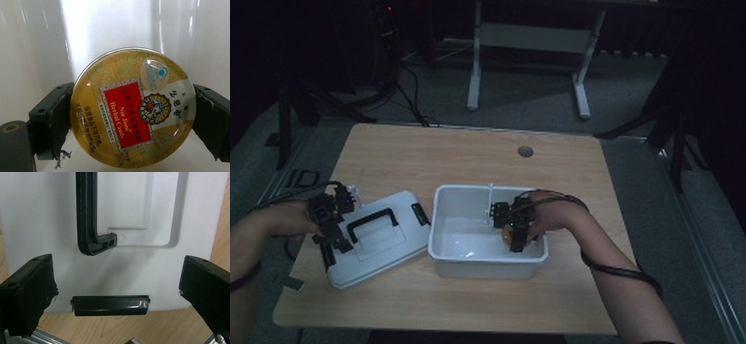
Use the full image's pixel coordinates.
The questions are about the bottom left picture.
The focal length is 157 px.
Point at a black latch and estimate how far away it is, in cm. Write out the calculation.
Location: (110, 304)
Edges: (73, 306), (148, 305)
Size in the image = √((148 − 73)² + (306 − 305)²) = 75 px
Actual size ≈ 6.8 cm
Distance = focal length × actual size ÷ size in the image = 157 × 6.8 ÷ 75 = 14.2 cm
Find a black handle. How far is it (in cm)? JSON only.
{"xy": [89, 218], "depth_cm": 8.4}
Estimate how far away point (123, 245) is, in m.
0.132
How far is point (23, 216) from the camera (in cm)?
12.0
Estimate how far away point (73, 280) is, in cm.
13.6
